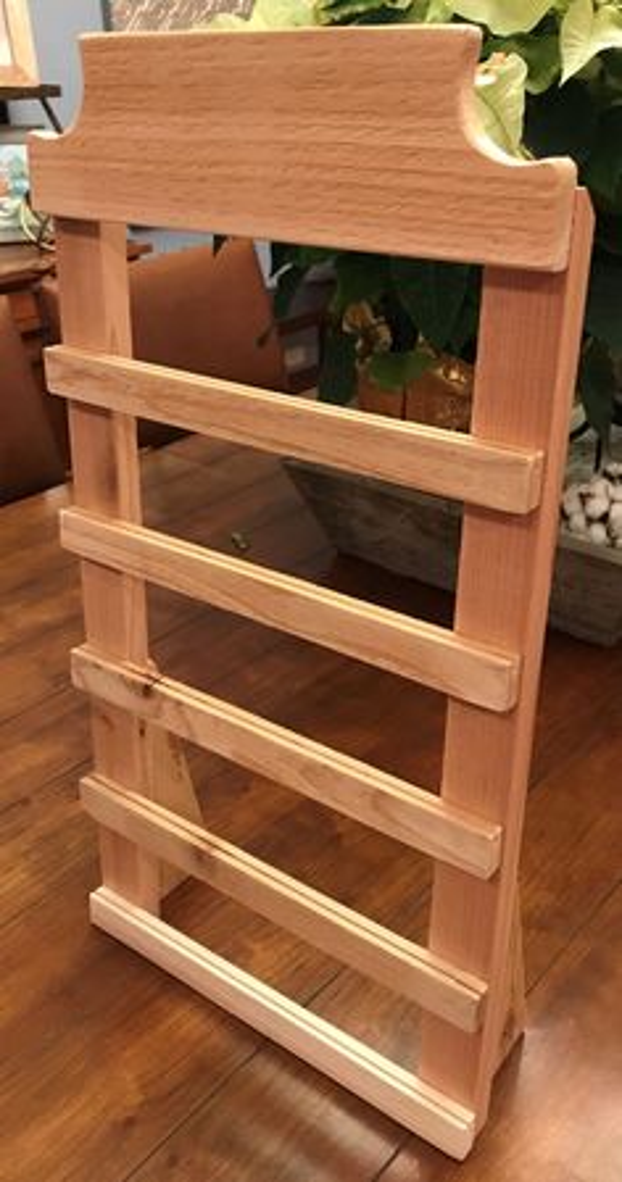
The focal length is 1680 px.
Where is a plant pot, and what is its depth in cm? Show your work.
Pixel: (425, 396)
Opposite edges: (357, 398), (470, 396)
Apparent size = √((470 − 357)² + (398 − 396)²) = 113 px
Actual size ≈ 10.1 cm
Depth = focal length × actual size / apparent size = 1680 × 10.1 / 113 = 150.2 cm
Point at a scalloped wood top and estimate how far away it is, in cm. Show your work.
Pixel: (301, 143)
Opposite edges: (32, 138), (575, 180)
Apparent size = √((575 − 32)² + (180 − 138)²) = 545 px
Actual size ≈ 27.7 cm
Depth = focal length × actual size / apparent size = 1680 × 27.7 / 545 = 85.4 cm
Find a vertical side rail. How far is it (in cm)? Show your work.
Pixel: (507, 619)
Opposite edges: (459, 1093), (578, 193)
Apparent size = √((578 − 459)² + (1093 − 193)²) = 908 px
Actual size ≈ 47.8 cm
Depth = focal length × actual size / apparent size = 1680 × 47.8 / 908 = 88.4 cm
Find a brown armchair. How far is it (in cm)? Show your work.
Pixel: (198, 317)
Opposite edges: (40, 288), (278, 335)
Apparent size = √((278 − 40)² + (335 − 288)²) = 243 px
Actual size ≈ 33.8 cm
Depth = focal length × actual size / apparent size = 1680 × 33.8 / 243 = 233.7 cm
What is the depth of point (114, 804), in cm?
113.5
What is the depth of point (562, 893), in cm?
118.9
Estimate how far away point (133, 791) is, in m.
1.142
